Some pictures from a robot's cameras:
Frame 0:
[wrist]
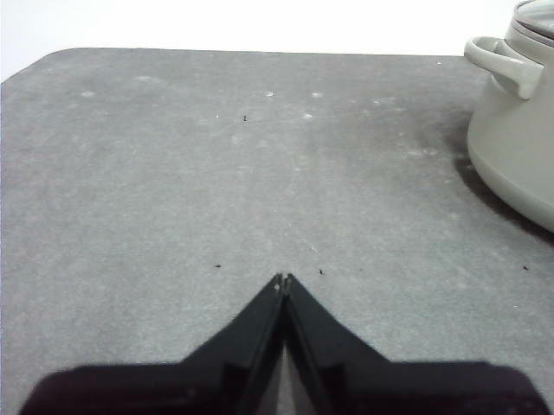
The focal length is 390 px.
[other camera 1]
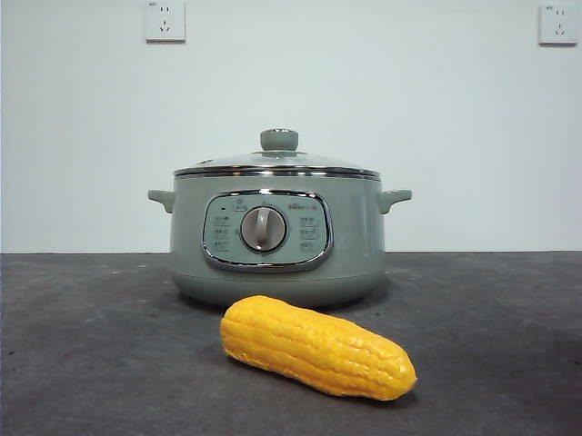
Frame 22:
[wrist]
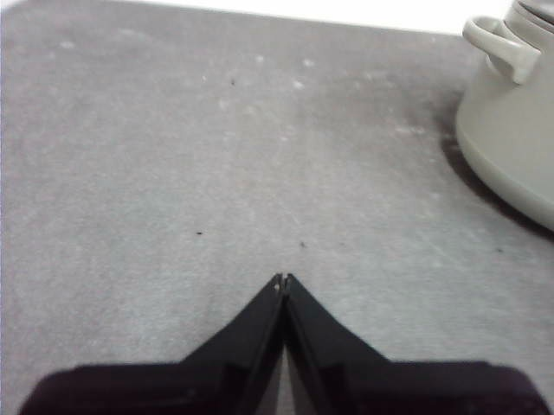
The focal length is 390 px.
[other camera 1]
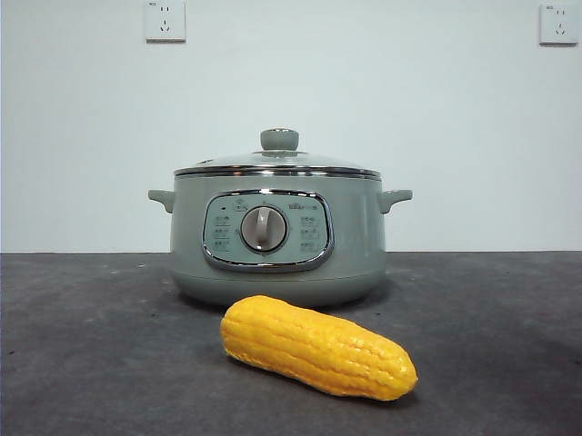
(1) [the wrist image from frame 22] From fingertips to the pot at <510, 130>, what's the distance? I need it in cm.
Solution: 25.0
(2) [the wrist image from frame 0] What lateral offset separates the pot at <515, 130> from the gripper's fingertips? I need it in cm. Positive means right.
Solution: 17.5
